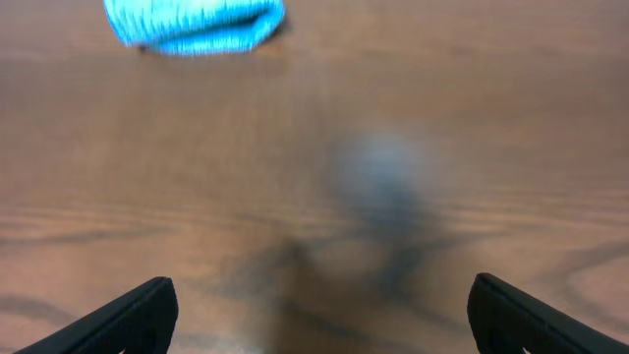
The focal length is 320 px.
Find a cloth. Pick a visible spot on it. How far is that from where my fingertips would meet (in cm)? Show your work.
Where the fingertips would meet: at (314, 290), depth ≈ 9.5 cm
Cloth: at (180, 28), depth ≈ 28.5 cm
Ahead = object depth − fingertip depth = 28.5 − 9.5 = 19.0 cm
Right of the fingertips ≈ -12.2 cm
Down from the fingertips ≈ -16.8 cm
Straight-line distance = √(ahead² + right² + down²) = √(19.0² + (-12.2)² + (-16.8)²) = 28.1 cm
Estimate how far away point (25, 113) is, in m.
0.29
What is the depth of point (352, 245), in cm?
22.2
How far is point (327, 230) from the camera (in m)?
0.23
